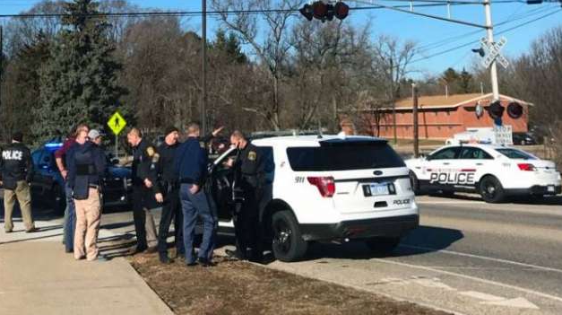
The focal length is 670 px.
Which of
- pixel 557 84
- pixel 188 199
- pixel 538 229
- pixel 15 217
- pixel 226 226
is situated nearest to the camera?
pixel 188 199

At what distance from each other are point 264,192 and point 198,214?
47.6 inches

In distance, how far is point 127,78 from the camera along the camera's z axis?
176 ft

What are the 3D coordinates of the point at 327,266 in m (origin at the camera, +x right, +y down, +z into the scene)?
(0.64, 1.48, 9.16)

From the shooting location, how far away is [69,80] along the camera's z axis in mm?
42469

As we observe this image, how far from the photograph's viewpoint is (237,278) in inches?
307

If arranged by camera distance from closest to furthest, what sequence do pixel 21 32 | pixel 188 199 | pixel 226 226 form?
1. pixel 188 199
2. pixel 226 226
3. pixel 21 32

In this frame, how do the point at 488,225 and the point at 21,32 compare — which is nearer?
the point at 488,225

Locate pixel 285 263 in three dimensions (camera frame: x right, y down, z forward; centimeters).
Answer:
(6, 147, 929)

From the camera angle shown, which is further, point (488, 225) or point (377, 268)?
point (488, 225)

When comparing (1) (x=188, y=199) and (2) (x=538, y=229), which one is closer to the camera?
(1) (x=188, y=199)

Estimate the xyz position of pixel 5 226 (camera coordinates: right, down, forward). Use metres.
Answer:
(-5.01, 1.26, 12.17)

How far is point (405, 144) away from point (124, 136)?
36213 mm

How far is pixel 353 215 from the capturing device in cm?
878

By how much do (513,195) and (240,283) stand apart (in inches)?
483

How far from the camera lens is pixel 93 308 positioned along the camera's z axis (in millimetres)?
6406

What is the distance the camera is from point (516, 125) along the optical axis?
78924 millimetres

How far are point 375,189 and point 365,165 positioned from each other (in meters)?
0.35

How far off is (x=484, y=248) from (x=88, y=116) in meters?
35.5

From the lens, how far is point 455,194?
21458 mm

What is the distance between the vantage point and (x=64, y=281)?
767cm

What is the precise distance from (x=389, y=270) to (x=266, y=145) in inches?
96.2

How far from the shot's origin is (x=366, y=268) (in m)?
8.95
